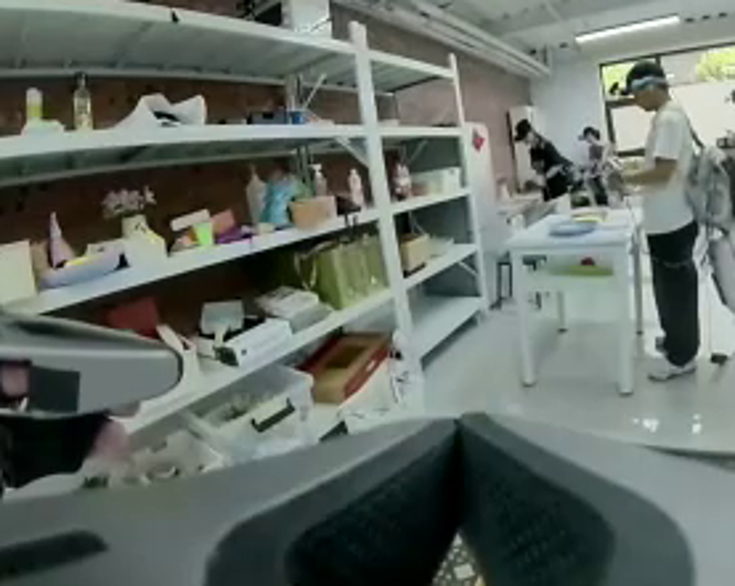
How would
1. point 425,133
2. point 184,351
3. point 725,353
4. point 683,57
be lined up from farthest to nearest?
point 683,57
point 425,133
point 725,353
point 184,351

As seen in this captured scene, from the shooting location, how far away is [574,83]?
447.4cm

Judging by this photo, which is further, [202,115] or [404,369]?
[404,369]

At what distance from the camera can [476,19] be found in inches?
154.39

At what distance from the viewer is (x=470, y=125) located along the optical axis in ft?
9.252

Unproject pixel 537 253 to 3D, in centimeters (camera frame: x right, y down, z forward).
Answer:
(77.3, -16.9, 171.7)

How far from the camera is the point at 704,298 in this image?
221.7cm

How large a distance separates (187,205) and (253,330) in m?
0.814

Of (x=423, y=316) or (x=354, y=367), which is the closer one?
(x=354, y=367)

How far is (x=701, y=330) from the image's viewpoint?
75.23 inches

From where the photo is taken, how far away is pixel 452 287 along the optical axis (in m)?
3.154

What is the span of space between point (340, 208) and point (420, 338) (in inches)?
40.74

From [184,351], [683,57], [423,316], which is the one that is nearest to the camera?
[184,351]

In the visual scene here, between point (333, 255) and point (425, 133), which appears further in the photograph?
point (425, 133)

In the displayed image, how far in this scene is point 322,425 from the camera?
1.814 m

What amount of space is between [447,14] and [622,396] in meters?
3.192

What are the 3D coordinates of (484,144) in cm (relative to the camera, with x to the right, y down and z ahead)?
(92.0, -119.1, 296.5)

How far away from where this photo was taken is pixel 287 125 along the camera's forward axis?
1566 mm

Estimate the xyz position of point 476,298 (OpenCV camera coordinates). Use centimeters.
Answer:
(83.0, 5.5, 302.4)

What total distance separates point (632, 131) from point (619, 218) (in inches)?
137.71

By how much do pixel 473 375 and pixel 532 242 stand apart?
0.907m

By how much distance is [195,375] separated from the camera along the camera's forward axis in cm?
132.8

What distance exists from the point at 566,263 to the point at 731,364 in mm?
1040
